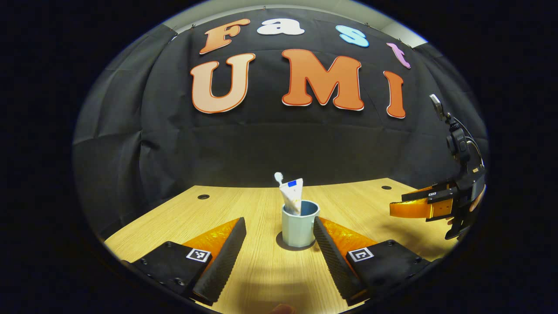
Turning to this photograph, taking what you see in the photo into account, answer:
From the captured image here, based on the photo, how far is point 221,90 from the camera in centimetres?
49.3

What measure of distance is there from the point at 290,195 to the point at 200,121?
538 mm

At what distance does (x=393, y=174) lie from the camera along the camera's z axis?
2.131 ft

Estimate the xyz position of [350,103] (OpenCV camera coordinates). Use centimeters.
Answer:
(33.1, -29.9, 52.6)

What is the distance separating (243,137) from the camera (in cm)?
56.4

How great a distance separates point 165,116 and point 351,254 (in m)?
0.807

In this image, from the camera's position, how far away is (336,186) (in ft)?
2.042

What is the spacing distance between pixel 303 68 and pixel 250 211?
2.207ft

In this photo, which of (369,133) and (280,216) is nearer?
(280,216)

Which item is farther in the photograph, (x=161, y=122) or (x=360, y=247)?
(x=161, y=122)

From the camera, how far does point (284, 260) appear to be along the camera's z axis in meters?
0.222

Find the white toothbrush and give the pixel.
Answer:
[279,176]

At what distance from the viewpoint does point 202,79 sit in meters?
0.465

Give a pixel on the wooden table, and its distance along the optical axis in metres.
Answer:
(244, 204), 0.483 metres

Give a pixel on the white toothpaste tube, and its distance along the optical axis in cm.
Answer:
(292, 195), 23.9 cm

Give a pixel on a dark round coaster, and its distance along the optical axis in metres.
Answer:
[280,242], 0.284 metres

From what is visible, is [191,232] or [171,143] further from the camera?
[171,143]

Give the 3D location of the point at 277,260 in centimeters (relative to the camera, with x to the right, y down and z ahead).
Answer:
(-0.3, 23.3, 22.2)

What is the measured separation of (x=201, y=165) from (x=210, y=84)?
43.0 centimetres

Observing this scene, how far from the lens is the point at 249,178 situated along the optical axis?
2.051 feet

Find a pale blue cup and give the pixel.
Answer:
[298, 226]

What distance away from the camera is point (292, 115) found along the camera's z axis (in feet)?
1.785
